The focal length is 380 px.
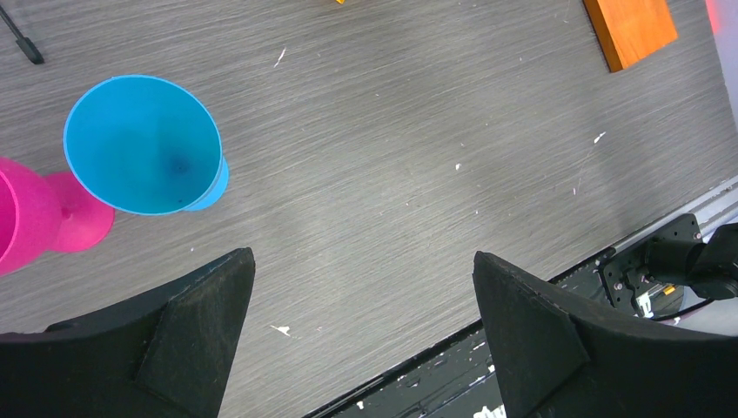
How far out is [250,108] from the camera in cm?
39.4

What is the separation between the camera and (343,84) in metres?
0.42

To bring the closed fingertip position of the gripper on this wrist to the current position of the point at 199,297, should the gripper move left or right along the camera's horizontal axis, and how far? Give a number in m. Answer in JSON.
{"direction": "left", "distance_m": 0.043}

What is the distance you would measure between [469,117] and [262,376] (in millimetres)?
386

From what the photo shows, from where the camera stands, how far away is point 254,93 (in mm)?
395

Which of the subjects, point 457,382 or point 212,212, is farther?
point 457,382

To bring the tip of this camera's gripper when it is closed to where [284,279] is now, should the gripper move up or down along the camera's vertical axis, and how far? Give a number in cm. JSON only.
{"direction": "down", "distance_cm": 5.6}

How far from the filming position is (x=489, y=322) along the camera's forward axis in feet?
0.43

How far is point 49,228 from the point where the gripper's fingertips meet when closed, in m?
0.23

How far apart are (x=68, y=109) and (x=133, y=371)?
1.251 feet

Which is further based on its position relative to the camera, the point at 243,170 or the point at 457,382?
the point at 457,382

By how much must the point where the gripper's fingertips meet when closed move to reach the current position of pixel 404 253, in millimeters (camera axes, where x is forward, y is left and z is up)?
(296, -45, -33)

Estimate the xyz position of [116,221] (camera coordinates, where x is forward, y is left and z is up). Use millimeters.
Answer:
(359, 243, -11)

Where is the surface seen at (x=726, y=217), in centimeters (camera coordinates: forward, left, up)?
(60.9, -58.5, -1.2)

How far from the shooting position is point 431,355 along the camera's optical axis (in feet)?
1.51

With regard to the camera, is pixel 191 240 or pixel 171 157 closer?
pixel 171 157

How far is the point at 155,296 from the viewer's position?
0.10 metres

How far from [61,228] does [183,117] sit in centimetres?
18.5

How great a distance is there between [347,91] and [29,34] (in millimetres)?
298

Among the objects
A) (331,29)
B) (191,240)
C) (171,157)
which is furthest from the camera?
(331,29)

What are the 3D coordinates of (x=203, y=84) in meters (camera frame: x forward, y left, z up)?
(0.381, 0.169, 0.128)

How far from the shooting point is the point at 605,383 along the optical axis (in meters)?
0.07

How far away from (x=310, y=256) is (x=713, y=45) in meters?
0.72

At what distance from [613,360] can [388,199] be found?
37.7cm

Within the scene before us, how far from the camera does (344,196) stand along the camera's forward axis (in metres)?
0.42

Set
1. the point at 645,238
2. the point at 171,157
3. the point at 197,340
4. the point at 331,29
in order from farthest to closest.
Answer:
the point at 645,238, the point at 331,29, the point at 171,157, the point at 197,340

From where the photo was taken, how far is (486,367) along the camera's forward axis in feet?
1.57
